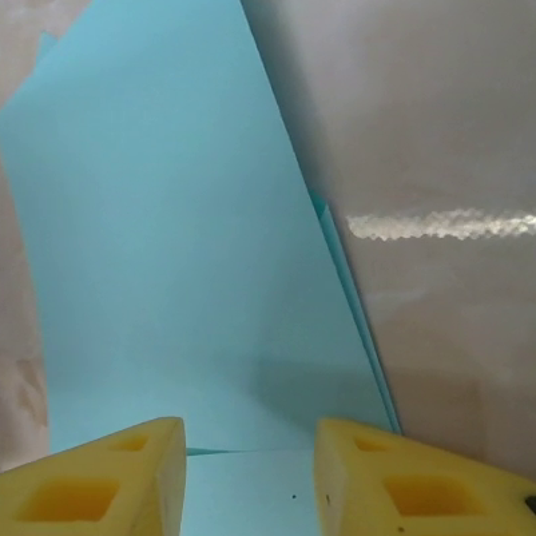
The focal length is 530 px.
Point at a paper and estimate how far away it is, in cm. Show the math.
Location: (191, 298)
Opposite edges: (76, 21), (224, 448)
Span in the image = √((224 - 76)² + (448 - 21)²) = 452 px
Actual span ≈ 10.2 cm
Depth = focal length · actual span / span in the image = 530 · 10.2 / 452 = 12.0 cm
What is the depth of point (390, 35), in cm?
8.0
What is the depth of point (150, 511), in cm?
6.6
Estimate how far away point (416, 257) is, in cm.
8.1
